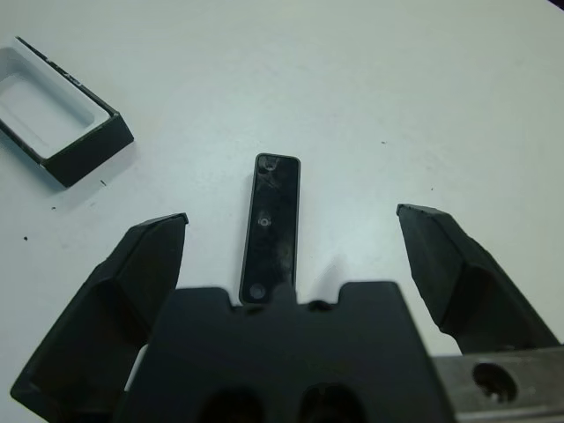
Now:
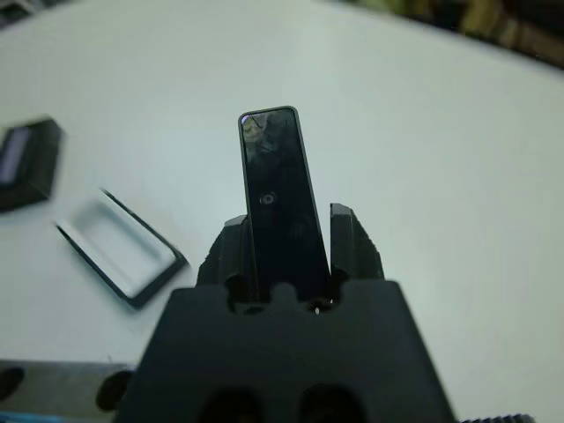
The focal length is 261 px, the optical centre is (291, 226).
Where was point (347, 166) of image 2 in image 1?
[335, 50]
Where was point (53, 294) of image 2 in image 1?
out of view
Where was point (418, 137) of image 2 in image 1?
[416, 31]
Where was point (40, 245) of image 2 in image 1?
out of view
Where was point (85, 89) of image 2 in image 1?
out of view
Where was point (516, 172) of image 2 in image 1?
[510, 84]
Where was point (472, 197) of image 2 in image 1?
[466, 102]
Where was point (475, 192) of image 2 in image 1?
[469, 97]
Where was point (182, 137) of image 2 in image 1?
out of view
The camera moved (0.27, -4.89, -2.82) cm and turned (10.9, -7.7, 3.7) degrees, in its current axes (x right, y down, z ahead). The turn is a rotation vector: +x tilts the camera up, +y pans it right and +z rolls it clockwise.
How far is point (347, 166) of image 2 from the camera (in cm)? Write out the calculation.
Same point in image 1: (335, 50)
Lens distortion: small
Corrected for the turn = (335, 50) rotated by (-10.9, 7.7, -3.7) degrees = (356, 108)
Shift in y = 108 − 166 = -58 px
Pixels from centre = 108 − 226 = -118 px
Depth = (focal length × move down − pixels from centre × move ahead) ÷ shift = (261 × (-4.89) − (-118) × (-2.82)) ÷ (-58) = (-1276.29 − 332.76) ÷ (-58) = -1609.05 ÷ (-58) = 27.7 cm
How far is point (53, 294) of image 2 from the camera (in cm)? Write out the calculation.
Same point in image 1: out of view, so can't triangulate
Depth by eye ≈ 20.4 cm
